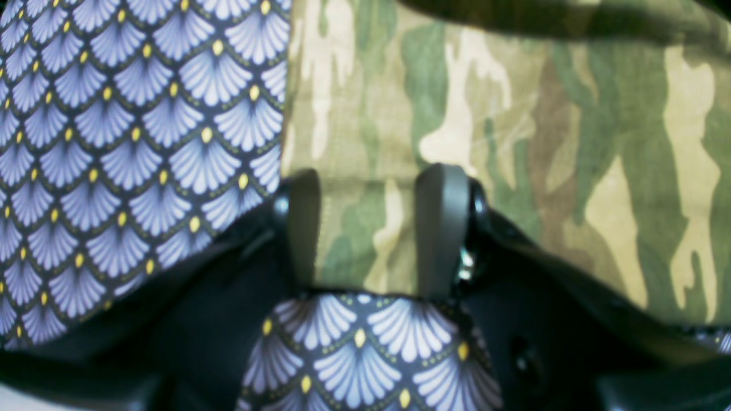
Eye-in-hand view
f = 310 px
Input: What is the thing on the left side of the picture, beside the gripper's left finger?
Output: It is a surface or cloth with a blue and white fan-shaped pattern and small gold dots.
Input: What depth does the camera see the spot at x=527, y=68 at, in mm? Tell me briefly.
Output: I'd say 114 mm.
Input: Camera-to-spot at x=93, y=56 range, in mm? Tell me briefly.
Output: Close to 152 mm.
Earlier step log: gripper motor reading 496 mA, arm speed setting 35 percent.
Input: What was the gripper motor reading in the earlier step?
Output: The gripper motor reading was 496 mA.
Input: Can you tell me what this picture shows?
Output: Two dark, blurry gripper fingers are positioned over a piece of patterned fabric that lies on a decorated surface.
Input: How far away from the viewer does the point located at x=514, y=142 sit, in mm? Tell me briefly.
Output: I'd say 113 mm.
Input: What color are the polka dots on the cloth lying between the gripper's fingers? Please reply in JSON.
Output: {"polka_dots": false, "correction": "The cloth between the fingers has no polka dots; it has a camouflage pattern in greens, tan and brown."}
